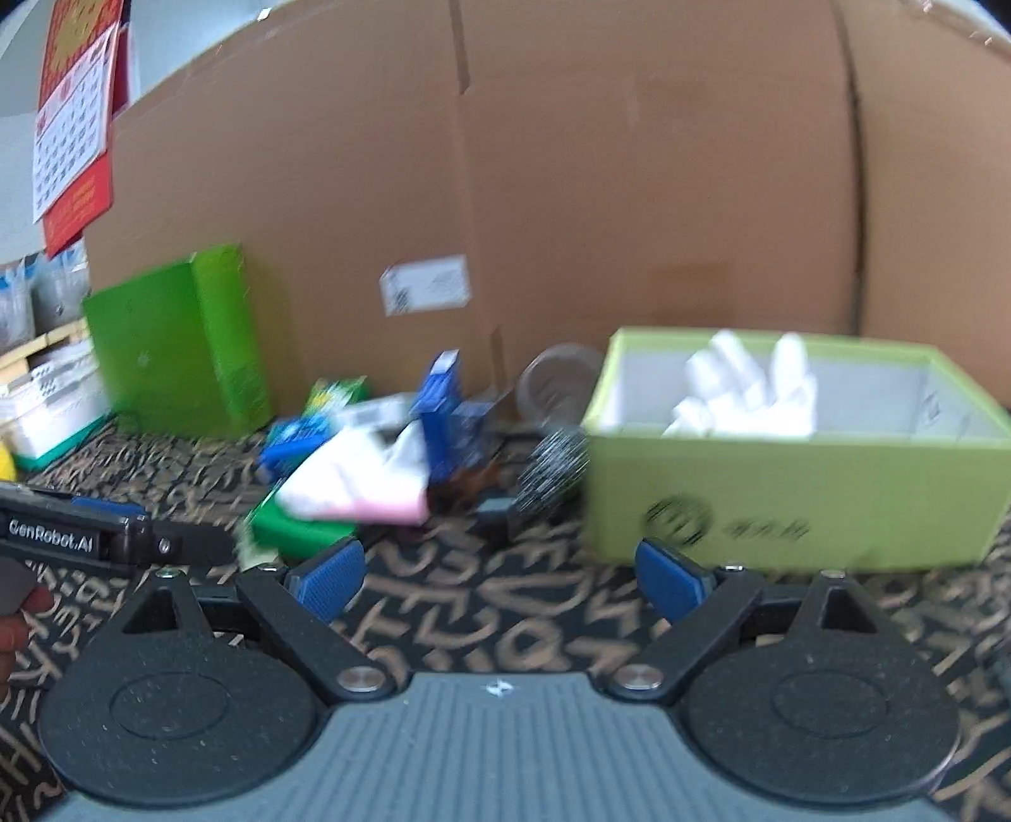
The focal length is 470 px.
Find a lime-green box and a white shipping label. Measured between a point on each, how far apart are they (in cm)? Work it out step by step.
Lime-green box: pixel (759, 503), depth ≈ 20.6 cm
White shipping label: pixel (429, 284), depth ≈ 40.7 cm
Offset across the image ≈ 25.3 cm
Depth offset = 40.7 - 20.6 = 20.1 cm
Distance = √(offset across the image² + depth offset²) = √(25.3² + 20.1²) = 32.3 cm
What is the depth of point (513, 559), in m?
0.270
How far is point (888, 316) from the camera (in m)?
0.305
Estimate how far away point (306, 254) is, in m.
0.422
